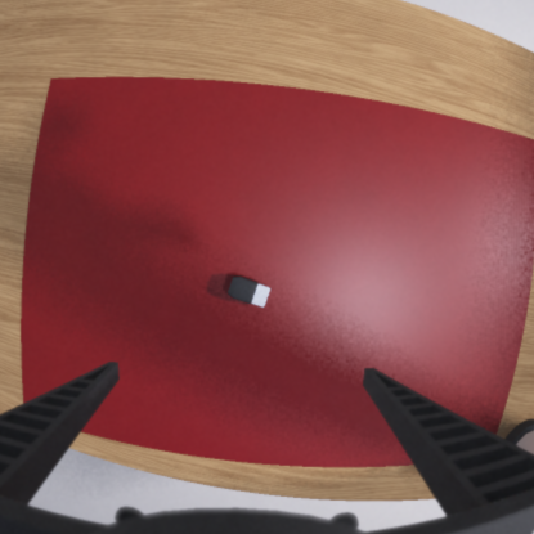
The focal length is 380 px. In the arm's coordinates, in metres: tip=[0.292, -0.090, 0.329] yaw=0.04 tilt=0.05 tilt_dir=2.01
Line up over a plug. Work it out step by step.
Plug: at (248, 291)
Spot straight below the gripper: (247, 295)
Gap right in the image ≈ 0.001 m
Gap up in the image ≈ 0.004 m
Image right, in the arm's axes = (cos(yaw), sin(yaw)) = (cos(0.04), sin(0.04)) = (0.999, 0.040)
Image up, in the arm's axes = (-sin(yaw), cos(yaw)) = (-0.040, 0.999)
Move = gap right * image right + gap up * image up = 0.001 * (0.999, 0.040) + 0.004 * (-0.040, 0.999) = (0.001, 0.004) m
New position = tip + move = (0.292, -0.090) + (0.001, 0.004) = (0.293, -0.086) m
Distance to move = sqrt(0.001^2 + 0.004^2) = 0.004 m
Lined up to begin with (within 0.02 m)? 0.004 < 0.02, so yes
